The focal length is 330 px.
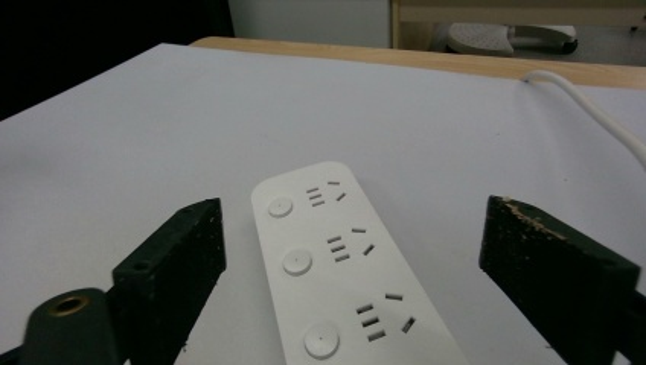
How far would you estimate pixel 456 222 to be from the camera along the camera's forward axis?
0.693 feet

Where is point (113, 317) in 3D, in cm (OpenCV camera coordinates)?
(-3.9, 2.5, 6.2)

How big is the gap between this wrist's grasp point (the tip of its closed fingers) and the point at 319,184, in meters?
0.097

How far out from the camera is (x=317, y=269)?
0.538 ft

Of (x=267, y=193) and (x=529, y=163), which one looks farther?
(x=529, y=163)

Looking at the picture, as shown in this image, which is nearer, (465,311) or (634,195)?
(465,311)

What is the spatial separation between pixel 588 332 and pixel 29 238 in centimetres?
33.8

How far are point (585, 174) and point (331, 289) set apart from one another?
19.9cm

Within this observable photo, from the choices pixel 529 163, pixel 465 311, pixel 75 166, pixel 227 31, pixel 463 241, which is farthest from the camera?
pixel 227 31

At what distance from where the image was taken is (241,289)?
19.6cm

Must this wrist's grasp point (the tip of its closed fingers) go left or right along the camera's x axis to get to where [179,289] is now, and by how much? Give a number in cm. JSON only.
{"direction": "left", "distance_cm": 4.0}

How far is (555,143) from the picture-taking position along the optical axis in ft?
0.832

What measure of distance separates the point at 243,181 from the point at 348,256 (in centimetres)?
13.5

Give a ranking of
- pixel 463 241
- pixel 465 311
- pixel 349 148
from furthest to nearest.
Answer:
pixel 349 148, pixel 463 241, pixel 465 311

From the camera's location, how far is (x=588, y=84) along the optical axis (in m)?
0.335

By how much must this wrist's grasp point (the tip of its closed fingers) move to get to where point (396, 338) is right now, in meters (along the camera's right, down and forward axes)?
(0.022, 0.058, 0.023)

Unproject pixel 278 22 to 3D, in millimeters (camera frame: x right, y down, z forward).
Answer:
(-196, -709, 1459)

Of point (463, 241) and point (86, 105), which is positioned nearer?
point (463, 241)

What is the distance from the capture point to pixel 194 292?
78 mm

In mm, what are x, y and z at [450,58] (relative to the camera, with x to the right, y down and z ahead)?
(164, -159, 424)

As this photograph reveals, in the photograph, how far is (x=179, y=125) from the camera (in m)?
0.356

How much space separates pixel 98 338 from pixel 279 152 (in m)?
0.248

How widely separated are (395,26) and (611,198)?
128.1 centimetres

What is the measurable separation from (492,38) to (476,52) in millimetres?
115

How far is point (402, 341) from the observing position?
0.438 feet

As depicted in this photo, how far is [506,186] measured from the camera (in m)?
0.228

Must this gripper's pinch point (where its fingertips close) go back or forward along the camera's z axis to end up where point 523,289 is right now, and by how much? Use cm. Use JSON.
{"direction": "back", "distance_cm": 3.2}
